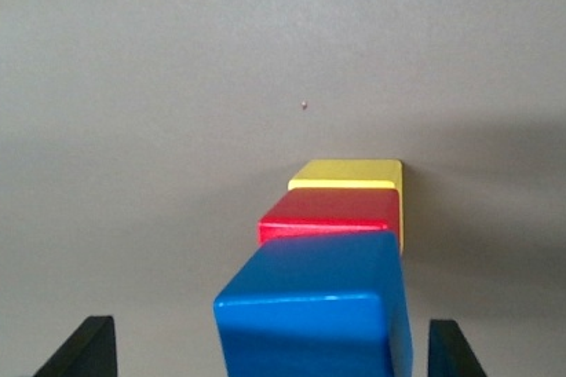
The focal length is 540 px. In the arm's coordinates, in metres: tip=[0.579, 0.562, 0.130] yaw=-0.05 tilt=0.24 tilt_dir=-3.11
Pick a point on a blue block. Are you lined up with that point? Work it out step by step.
Blue block: at (317, 359)
Going straight down, the gripper lands at: (278, 333)
Gap right in the image ≈ 0.017 m
Gap up in the image ≈ 0.005 m, after correcting for the viewing angle (in raw pixels, the point is below the landing spot)
Image right, in the arm's axes = (cos(yaw), sin(yaw)) = (cos(-0.05), sin(-0.05)) = (0.999, -0.050)
Image up, in the arm's axes = (-sin(yaw), cos(yaw)) = (0.050, 0.999)
Move = gap right × image right + gap up × image up = 0.017 × (0.999, -0.050) + 0.005 × (0.050, 0.999) = (0.017, 0.004) m
Target = tip + move = (0.579, 0.562) + (0.017, 0.004) = (0.596, 0.566) m
Distance to move = √(0.017² + 0.004²) = 0.017 m
Lined up (within 0.02 m)? 0.017 < 0.02, so yes
